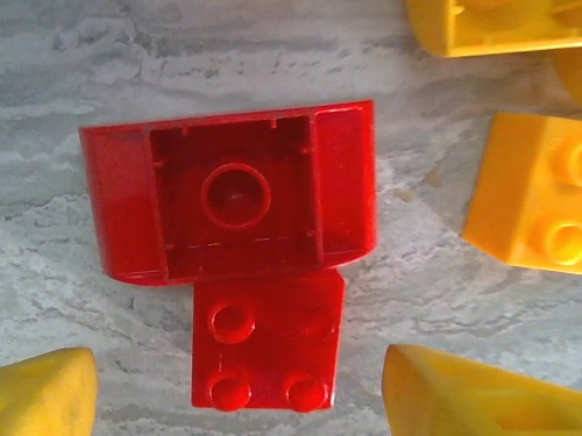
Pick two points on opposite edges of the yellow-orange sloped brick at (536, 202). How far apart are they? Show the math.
Actual size ≈ 3.1 cm
Opposite edges: (529, 267), (547, 117)
Apparent size = √((547 − 529)² + (267 − 117)²) = 151 px
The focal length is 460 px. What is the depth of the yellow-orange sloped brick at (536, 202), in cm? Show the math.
Depth = focal length × actual size ÷ apparent size = 460 × 3.1 ÷ 151 = 9.4 cm
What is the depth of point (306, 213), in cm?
9.3
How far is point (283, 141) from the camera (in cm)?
9.3
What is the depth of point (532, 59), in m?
0.104
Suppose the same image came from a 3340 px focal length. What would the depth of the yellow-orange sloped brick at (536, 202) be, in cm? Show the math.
Depth = focal length × actual size ÷ apparent size = 3340 × 3.1 ÷ 151 = 68.6 cm
